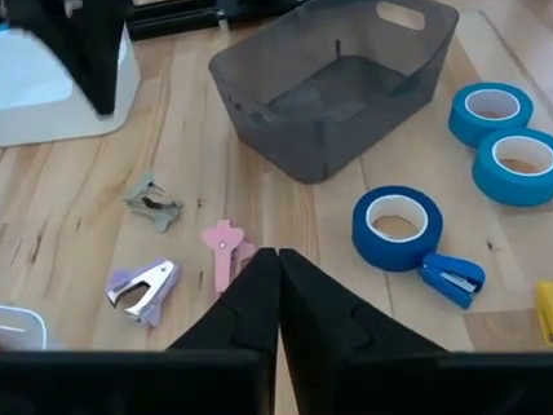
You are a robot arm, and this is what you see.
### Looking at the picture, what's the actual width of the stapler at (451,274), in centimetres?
2.7

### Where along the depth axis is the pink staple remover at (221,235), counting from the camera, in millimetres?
306

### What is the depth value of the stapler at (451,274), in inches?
10.9

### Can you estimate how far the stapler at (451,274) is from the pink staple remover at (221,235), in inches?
6.2

